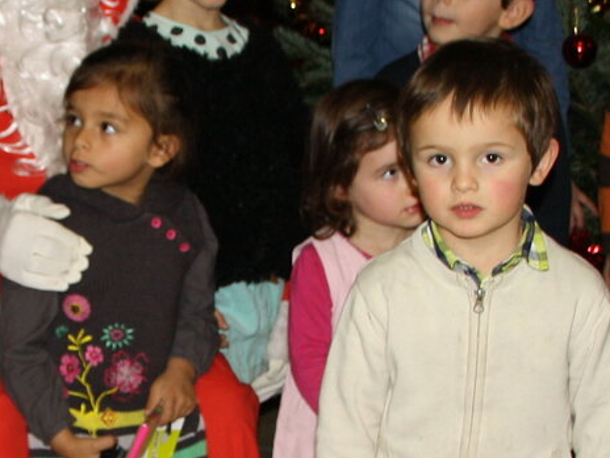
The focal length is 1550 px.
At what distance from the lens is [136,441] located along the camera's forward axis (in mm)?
2674

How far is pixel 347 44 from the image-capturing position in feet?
10.6

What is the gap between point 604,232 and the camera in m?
3.19

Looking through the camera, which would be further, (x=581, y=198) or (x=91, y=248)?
(x=581, y=198)

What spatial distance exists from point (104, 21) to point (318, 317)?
2.71 feet

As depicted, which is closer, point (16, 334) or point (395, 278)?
point (395, 278)

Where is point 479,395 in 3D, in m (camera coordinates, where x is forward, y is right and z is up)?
(2.21, 0.24, -0.23)

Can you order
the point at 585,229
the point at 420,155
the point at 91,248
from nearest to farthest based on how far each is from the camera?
the point at 420,155, the point at 91,248, the point at 585,229

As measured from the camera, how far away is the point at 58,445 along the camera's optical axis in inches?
103

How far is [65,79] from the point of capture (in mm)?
2989

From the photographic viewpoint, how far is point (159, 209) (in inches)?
106

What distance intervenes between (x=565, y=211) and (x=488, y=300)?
1060 mm

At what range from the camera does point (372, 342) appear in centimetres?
222

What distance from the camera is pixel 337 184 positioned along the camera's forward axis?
2646 millimetres

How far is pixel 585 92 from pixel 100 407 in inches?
71.8

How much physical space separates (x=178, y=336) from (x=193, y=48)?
0.58 m

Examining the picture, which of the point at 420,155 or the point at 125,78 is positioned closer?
the point at 420,155

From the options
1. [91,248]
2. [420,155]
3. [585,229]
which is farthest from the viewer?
[585,229]

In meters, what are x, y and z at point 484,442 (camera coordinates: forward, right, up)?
(2.21, 0.25, -0.30)

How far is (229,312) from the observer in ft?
9.69

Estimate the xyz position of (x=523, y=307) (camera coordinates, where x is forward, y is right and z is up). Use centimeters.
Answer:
(220, 30, -11)

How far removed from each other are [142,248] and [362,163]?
0.40 m
